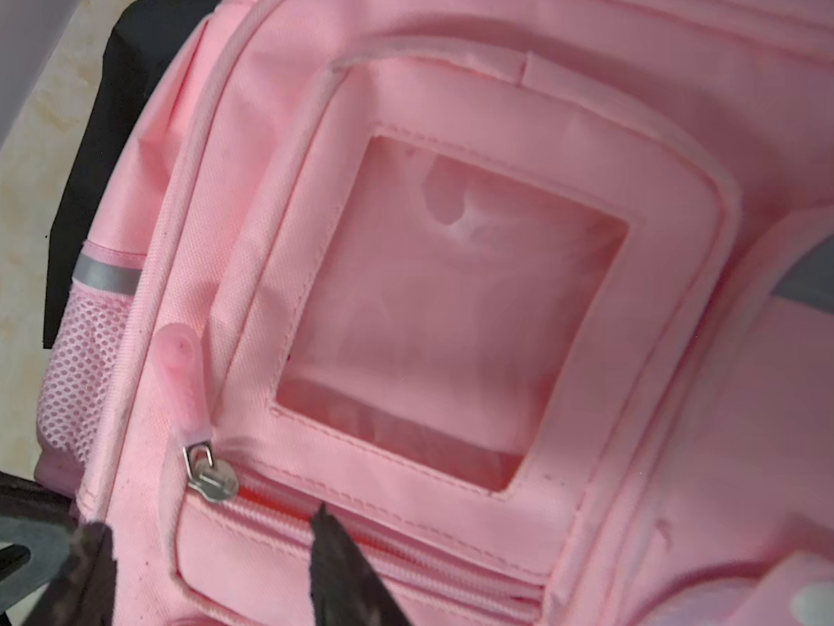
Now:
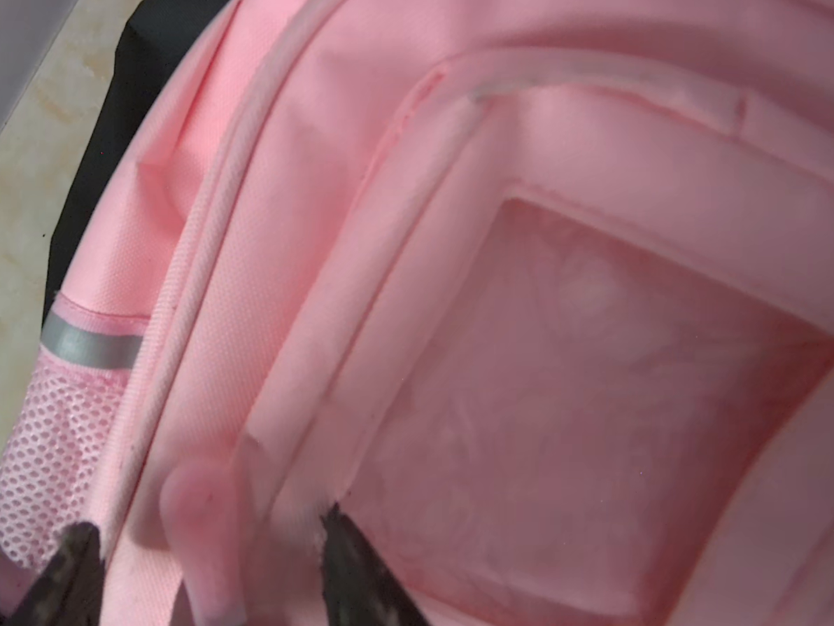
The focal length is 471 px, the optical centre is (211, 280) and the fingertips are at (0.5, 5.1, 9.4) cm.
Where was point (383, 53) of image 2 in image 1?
[294, 50]
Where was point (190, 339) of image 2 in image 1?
[176, 252]
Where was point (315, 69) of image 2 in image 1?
[249, 65]
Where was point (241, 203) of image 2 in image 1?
[205, 157]
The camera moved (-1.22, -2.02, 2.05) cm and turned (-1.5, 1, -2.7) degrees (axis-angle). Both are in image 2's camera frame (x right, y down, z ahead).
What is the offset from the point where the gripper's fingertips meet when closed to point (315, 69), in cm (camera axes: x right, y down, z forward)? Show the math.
Match in image 1: (249, 65)
Lens distortion: small
Corrected for the turn = (249, 65) rotated by (1.5, -1, 2.7) degrees = (252, 52)
Shift in x = 252 − 315 = -63 px
Pixels from centre = 252 − 211 = 41 px
Depth = (focal length × move right − pixels from centre × move ahead) / shift = (471 × (-1.22) − 41 × 2.05) / (-63) = (-574.62 − 84.05) / (-63) = -658.67 / (-63) = 10.5 cm
Right of the camera ≈ 2.3 cm
Down from the camera ≈ -4.4 cm
From the fingertips = (right, down, depth) − fingertips = (2.3, -4.4, 10.5) − (0.5, 5.1, 9.4) = (1.8, -9.5, 1.1) cm
If I closed now, would that point be between the fingertips? no
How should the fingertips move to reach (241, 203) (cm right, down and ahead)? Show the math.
Match in image 1: (205, 157)
Lens distortion: small, but non-square pixels can throw off triangulation
Depth by eye ≈ 11.5 cm
Right of the camera = (x − centre x) × depth / focal length = (241 − 211) × 11.5 / 471 = 0.7 cm
Down from the camera = (y − centre y) × depth / focal length = (203 − 280) × 11.5 / 471 = -1.9 cm
From the fingertips = (right, down, depth) − fingertips = (0.7, -1.9, 11.5) − (0.5, 5.1, 9.4) = (0.2, -7.0, 2.1) cm
If I closed now, would that point be between the fingertips? no
